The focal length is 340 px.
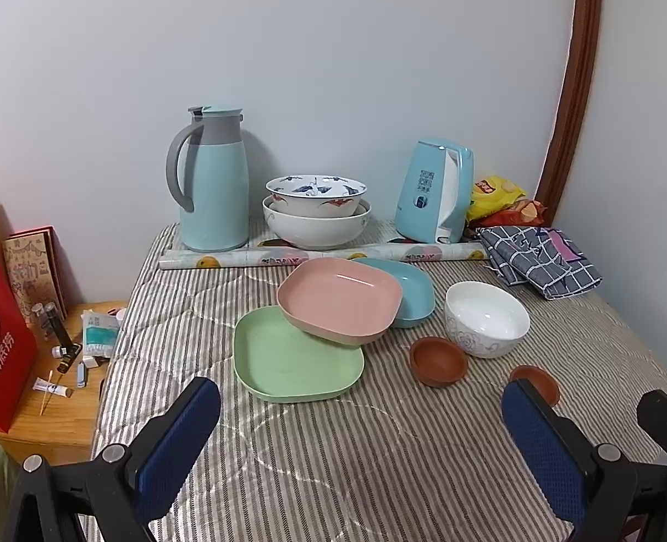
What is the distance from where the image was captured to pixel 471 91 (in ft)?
2.121

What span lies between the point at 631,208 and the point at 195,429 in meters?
0.897

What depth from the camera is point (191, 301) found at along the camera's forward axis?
45.5 cm

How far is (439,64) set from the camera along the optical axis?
601 millimetres

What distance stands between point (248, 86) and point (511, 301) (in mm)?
579

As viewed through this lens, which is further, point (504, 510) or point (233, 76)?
point (233, 76)

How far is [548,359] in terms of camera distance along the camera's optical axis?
16.29 inches

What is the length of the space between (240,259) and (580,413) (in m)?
0.549

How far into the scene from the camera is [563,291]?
0.567 metres

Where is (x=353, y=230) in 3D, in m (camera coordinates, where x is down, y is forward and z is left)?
(-0.067, 0.556, -0.032)

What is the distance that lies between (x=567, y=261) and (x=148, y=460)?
30.71 inches

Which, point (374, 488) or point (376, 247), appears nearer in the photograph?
point (374, 488)

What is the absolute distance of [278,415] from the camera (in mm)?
320

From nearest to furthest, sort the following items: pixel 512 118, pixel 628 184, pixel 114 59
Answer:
pixel 114 59 → pixel 628 184 → pixel 512 118

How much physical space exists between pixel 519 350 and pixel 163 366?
0.479m

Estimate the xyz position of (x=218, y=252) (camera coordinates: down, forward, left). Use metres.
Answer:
(-0.031, 0.525, 0.186)

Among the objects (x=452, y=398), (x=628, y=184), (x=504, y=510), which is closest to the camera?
(x=504, y=510)

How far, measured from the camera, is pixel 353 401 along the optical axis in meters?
0.345

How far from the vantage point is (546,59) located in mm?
623

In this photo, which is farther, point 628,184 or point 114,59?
point 628,184

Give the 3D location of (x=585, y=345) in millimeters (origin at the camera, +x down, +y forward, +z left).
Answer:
(122, 440, -420)

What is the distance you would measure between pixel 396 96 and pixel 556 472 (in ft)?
2.307

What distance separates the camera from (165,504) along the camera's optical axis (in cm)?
6.5
